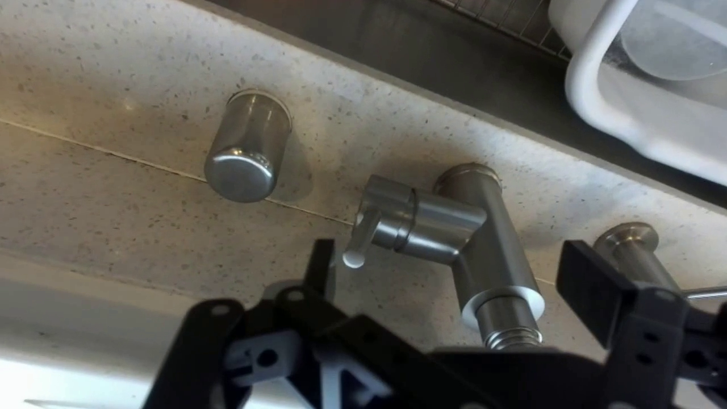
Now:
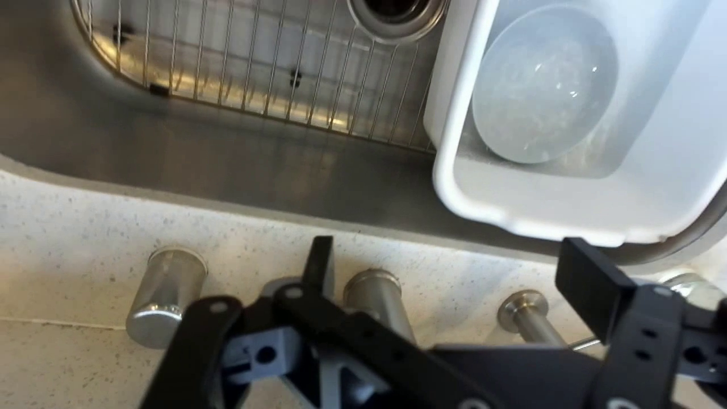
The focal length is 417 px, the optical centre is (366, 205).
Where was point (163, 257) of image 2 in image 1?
[246, 101]
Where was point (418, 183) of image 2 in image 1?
[530, 80]
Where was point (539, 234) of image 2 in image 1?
[675, 163]
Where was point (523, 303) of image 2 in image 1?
[629, 237]
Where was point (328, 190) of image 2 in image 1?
[435, 62]
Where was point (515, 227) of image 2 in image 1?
[650, 150]
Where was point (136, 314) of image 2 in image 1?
[216, 158]
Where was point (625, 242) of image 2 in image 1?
out of view
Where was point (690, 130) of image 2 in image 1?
out of view
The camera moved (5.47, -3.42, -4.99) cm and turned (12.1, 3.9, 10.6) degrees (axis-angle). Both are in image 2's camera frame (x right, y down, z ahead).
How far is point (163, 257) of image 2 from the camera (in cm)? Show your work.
Match in image 1: (246, 101)
Lens distortion: small
With the camera's turn undone = (246, 101) rotated by (-12.1, -3.9, -10.6) degrees = (209, 216)
Shift in x = 209 - 163 = 46 px
Pixels from centre = 209 - 366 = -157 px
Depth = (focal length × move right - pixels from centre × move ahead) / shift = (417 × 5.47 - (-157) × (-4.99)) / 46 = (2280.99 - 783.43) / 46 = 1497.56 / 46 = 32.6 cm
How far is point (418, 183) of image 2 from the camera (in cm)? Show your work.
Match in image 1: (530, 80)
Lens distortion: small
With the camera's turn undone = (530, 80) rotated by (-12.1, -3.9, -10.6) degrees = (476, 149)
Shift in x = 476 - 418 = 58 px
Pixels from centre = 476 - 366 = 110 px
Depth = (focal length × move right - pixels from centre × move ahead) / shift = (417 × 5.47 - 110 × (-4.99)) / 58 = (2280.99 - (-548.9)) / 58 = 2829.89 / 58 = 48.8 cm
